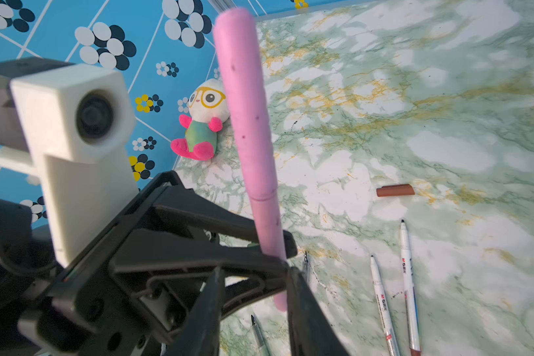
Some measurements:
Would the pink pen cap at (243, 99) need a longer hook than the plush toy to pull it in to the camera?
No
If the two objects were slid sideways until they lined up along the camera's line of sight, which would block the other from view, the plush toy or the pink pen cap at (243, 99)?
The pink pen cap
